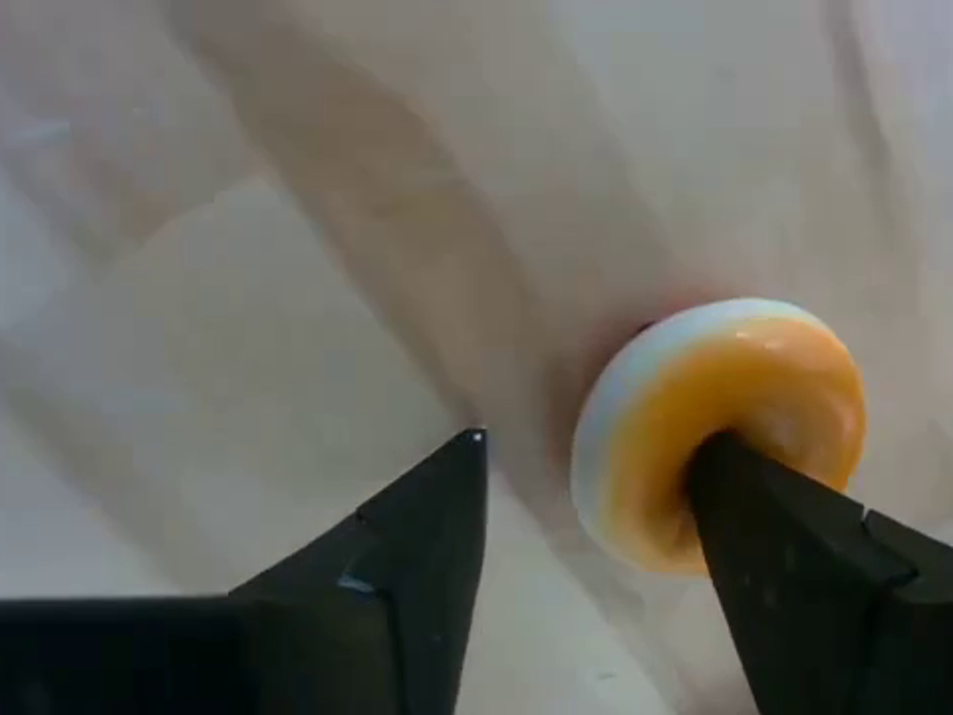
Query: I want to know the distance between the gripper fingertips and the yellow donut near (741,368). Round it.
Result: 3 centimetres
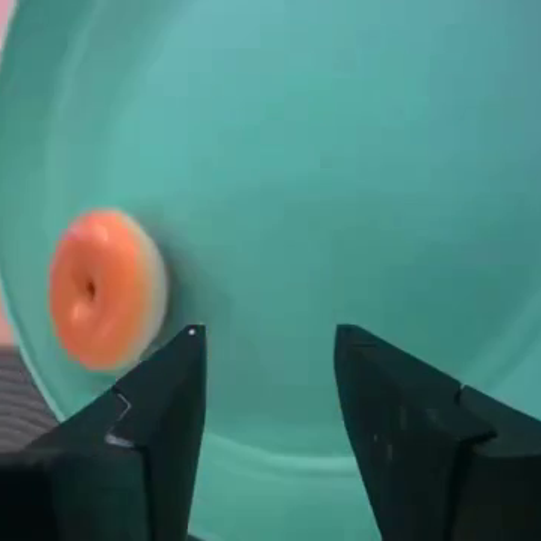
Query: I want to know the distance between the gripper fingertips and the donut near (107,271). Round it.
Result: 6 centimetres
